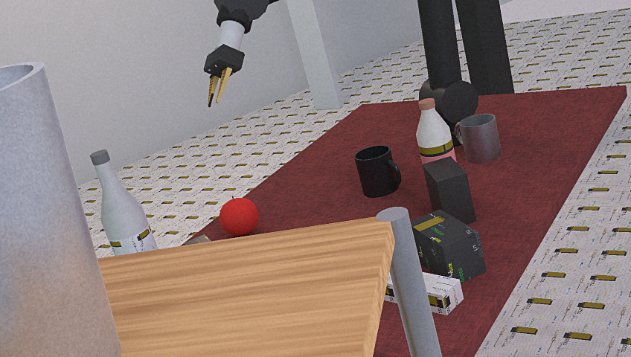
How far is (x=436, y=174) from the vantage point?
1386 millimetres

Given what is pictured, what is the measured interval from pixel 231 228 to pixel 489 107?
2.523 feet

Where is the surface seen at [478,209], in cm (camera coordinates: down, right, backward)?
(5.8, 30.3, -143.7)

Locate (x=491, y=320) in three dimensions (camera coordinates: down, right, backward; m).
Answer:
(0.210, 0.259, -1.135)

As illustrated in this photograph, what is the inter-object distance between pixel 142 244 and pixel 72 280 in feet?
3.83

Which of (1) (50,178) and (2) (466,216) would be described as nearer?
(1) (50,178)

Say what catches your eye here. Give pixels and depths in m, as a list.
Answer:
- mug (479,137): 1.609 m
- box (449,189): 1.365 m

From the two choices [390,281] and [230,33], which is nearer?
[390,281]

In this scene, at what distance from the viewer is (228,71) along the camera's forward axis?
5.147ft

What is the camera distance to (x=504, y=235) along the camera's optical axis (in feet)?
4.33

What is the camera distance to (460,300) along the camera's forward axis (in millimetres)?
1164

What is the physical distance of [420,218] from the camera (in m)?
1.29

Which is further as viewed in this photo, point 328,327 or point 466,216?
point 466,216

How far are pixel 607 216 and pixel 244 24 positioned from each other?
5.672ft

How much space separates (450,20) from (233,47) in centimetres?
48.1

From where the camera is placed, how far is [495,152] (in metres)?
1.63

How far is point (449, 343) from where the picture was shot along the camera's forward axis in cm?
107.7

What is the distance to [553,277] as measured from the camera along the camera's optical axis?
2.50 m
